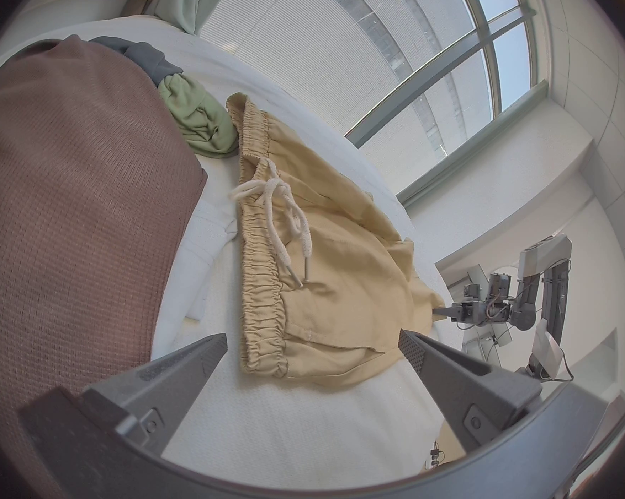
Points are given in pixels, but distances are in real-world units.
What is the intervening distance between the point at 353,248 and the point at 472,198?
6.912 feet

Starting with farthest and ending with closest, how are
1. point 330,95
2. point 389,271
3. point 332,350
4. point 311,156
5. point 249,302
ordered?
point 330,95
point 389,271
point 311,156
point 332,350
point 249,302

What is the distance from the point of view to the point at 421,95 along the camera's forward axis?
100.5cm

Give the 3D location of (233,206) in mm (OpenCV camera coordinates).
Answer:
(-71, -39, 155)

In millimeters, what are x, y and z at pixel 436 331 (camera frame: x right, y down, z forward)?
(327, 219, 408)

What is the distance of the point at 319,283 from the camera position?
6.85 inches

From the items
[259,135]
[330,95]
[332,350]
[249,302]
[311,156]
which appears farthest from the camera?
[330,95]

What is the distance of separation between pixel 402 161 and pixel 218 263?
6.379 ft

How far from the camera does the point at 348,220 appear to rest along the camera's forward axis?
27.1 cm

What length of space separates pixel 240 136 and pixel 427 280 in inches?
26.56

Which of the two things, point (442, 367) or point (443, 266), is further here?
point (443, 266)

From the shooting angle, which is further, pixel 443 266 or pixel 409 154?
pixel 443 266

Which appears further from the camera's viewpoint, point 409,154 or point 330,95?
point 409,154

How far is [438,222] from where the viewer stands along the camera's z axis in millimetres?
1742

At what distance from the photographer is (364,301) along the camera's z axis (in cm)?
22.7

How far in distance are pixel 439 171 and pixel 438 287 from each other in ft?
5.10

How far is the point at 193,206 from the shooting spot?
0.383ft

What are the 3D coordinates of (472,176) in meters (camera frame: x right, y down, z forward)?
(1.696, -0.755, 1.472)

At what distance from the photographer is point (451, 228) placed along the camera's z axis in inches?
64.79

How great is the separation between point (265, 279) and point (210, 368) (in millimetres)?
73

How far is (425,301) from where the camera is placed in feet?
1.23

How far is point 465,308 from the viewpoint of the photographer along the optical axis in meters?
0.35

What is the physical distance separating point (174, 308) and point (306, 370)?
0.09 meters
